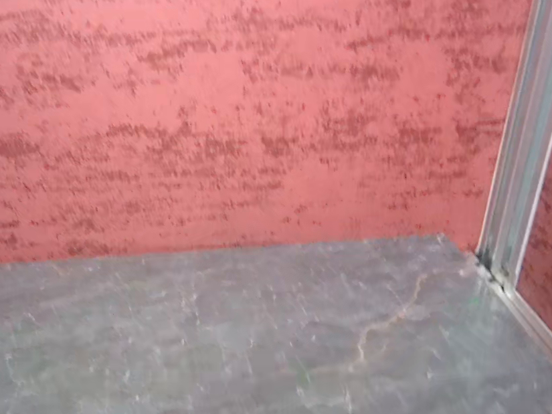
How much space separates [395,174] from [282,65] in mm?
163

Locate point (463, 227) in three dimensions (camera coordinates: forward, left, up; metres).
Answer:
(0.524, -0.209, -0.023)

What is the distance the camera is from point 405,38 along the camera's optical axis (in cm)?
43.5

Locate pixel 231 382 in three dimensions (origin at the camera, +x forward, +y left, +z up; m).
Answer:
(0.341, 0.035, -0.127)

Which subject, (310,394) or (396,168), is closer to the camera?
(310,394)

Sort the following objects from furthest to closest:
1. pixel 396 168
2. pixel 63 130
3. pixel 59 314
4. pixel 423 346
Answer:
1. pixel 396 168
2. pixel 63 130
3. pixel 59 314
4. pixel 423 346

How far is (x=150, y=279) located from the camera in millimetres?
458

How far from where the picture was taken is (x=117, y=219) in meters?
0.480

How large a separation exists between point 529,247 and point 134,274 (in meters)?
0.419

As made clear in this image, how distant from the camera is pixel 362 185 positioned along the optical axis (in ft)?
1.609

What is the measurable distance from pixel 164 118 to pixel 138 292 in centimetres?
16.3

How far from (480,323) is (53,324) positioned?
38.1 cm

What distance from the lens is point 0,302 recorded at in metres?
0.423

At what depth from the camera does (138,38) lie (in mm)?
408

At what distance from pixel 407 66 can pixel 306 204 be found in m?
0.160

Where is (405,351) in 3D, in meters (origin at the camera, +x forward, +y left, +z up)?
(0.370, -0.104, -0.110)

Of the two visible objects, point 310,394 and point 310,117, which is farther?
point 310,117

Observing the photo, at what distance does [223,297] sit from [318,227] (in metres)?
0.137

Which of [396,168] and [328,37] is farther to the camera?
[396,168]

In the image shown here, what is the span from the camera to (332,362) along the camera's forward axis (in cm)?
35.8

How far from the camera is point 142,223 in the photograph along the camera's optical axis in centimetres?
48.5

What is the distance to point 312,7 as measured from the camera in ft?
1.361

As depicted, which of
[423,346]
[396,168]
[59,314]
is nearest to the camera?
[423,346]
